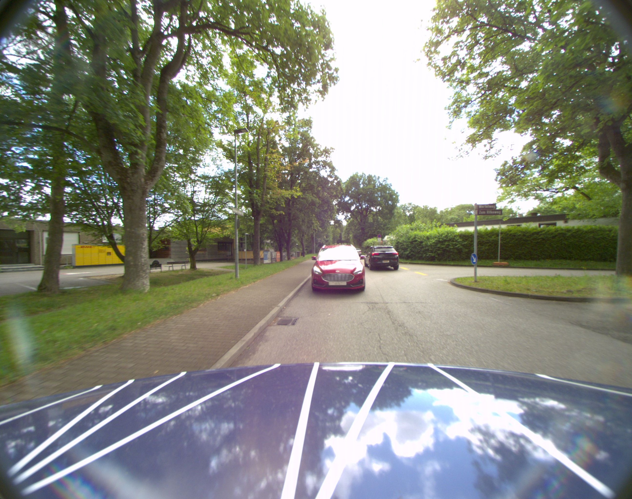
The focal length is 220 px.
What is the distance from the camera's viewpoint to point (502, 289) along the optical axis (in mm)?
7197

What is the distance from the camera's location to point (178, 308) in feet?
17.5

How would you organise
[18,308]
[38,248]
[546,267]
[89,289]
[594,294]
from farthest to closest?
[38,248] → [546,267] → [89,289] → [18,308] → [594,294]

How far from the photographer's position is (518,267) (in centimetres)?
1493

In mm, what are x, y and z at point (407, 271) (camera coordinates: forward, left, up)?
(14357, -5825, -1242)

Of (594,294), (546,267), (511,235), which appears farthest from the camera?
(511,235)

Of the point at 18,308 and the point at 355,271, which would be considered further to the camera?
the point at 18,308

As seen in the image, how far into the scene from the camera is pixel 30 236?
765 inches

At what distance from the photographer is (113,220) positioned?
1163 cm

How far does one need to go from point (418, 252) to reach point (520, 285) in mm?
12768

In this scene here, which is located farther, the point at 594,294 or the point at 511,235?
the point at 511,235

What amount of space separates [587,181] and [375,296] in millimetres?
19725

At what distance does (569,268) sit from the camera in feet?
45.6

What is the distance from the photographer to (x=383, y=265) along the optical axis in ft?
42.8

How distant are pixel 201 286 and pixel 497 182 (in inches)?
634

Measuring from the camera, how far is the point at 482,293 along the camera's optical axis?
7.02 m

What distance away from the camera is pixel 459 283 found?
864 centimetres

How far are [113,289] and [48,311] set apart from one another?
3776 millimetres

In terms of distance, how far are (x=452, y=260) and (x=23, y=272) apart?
33.7 m

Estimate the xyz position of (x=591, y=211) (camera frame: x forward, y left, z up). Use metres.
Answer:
(17.76, -21.99, 3.23)

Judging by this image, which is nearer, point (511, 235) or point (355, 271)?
point (355, 271)

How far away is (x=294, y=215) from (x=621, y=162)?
1815cm

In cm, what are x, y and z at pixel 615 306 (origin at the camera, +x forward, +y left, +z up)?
(557, -748, -137)
